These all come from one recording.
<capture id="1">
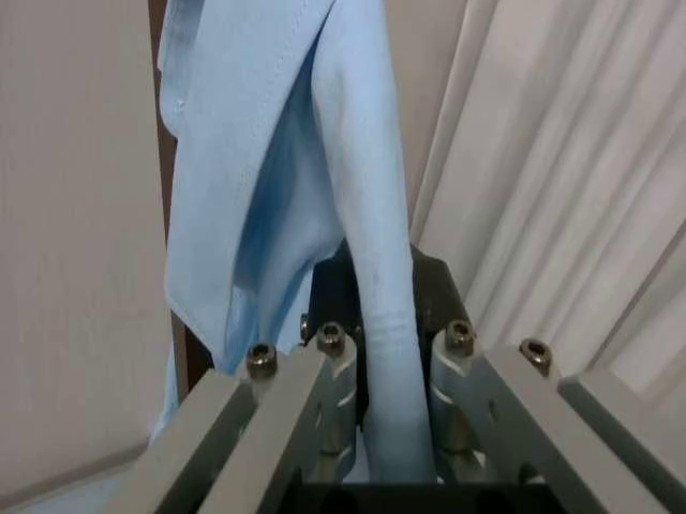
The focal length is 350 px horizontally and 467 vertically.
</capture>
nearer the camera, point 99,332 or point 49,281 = point 49,281
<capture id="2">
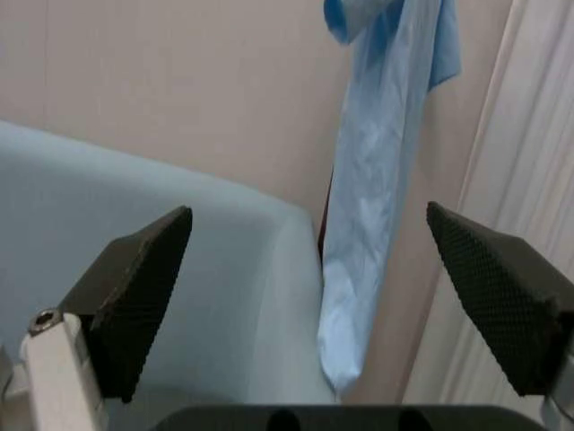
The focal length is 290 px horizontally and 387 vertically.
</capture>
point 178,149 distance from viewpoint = 70 centimetres
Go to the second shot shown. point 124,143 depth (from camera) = 69 centimetres
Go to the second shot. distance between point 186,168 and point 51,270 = 33 centimetres
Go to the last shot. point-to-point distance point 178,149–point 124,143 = 12 centimetres
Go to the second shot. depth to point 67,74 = 63 centimetres
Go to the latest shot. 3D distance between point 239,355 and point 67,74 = 61 centimetres
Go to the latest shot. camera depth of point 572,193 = 57 centimetres
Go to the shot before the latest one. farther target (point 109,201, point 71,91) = point 109,201
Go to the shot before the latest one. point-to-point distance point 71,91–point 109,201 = 9 centimetres
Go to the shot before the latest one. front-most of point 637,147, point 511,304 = point 637,147
